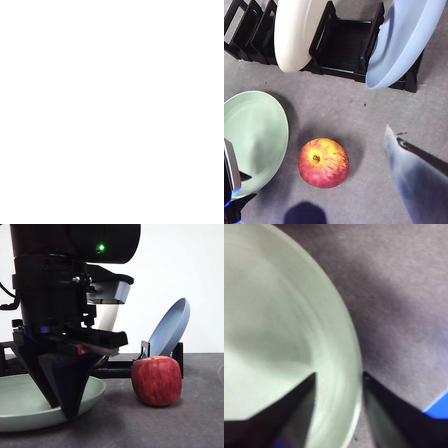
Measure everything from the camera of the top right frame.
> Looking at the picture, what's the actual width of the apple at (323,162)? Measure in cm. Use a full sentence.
The span of the apple at (323,162) from edge to edge is 7.4 centimetres.
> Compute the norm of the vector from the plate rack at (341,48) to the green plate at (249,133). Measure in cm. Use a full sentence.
Measured point to point, the plate rack at (341,48) and the green plate at (249,133) are 24.6 centimetres apart.
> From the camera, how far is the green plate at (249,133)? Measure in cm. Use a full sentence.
Measured from the camera, the green plate at (249,133) is 49.4 centimetres away.
